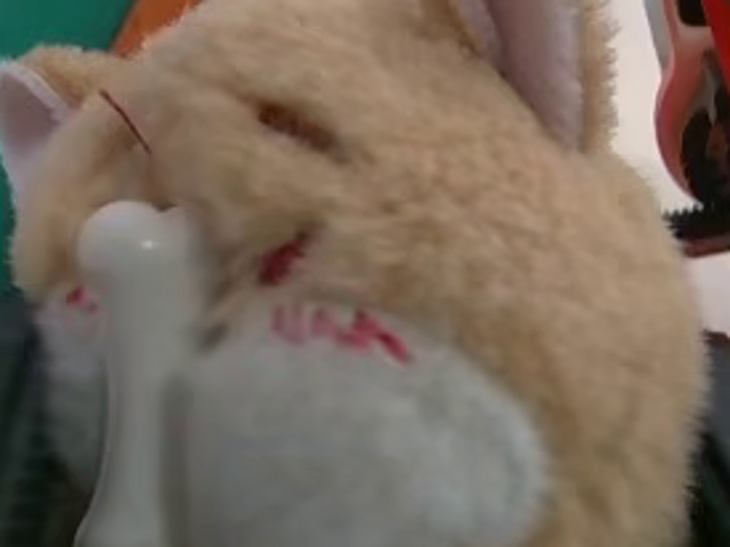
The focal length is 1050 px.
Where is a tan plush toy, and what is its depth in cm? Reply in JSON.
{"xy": [367, 396], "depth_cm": 6.7}
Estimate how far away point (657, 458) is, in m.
0.066
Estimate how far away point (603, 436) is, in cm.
6.6
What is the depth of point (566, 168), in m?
0.074
